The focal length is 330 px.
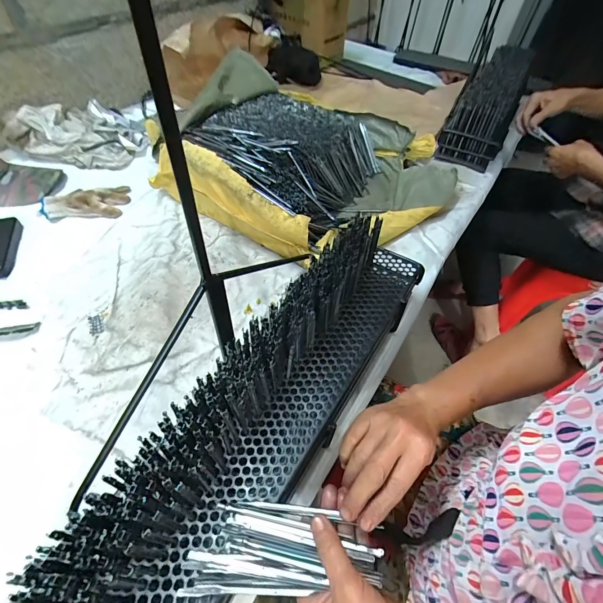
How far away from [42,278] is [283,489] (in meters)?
0.59

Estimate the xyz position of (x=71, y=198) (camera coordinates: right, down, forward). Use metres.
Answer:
(-0.505, -0.225, 0.722)

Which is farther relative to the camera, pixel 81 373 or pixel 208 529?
pixel 81 373

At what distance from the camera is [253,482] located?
1.073 feet

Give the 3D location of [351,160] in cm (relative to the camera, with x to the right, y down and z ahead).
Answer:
(11.8, -33.6, 78.1)

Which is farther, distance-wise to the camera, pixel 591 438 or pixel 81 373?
pixel 81 373

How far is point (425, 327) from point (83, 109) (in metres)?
1.32

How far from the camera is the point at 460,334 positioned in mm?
1213

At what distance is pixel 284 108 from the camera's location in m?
0.83

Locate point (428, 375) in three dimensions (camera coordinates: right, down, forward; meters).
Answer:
(0.451, 0.264, 1.169)

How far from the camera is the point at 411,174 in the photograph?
0.82 metres

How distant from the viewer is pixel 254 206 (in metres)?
0.58

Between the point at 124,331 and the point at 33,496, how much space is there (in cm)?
23.1

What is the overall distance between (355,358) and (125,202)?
2.181ft

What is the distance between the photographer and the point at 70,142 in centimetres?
81.6

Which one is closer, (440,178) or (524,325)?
(524,325)

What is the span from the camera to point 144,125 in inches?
36.67

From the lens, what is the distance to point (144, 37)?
0.16 m

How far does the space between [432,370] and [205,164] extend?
3.264ft

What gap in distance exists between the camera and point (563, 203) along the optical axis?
0.86 meters

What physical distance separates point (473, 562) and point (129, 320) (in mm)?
538

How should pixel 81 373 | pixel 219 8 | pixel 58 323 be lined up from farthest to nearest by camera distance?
pixel 219 8
pixel 58 323
pixel 81 373

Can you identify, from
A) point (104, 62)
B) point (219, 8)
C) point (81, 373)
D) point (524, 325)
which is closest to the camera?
point (524, 325)
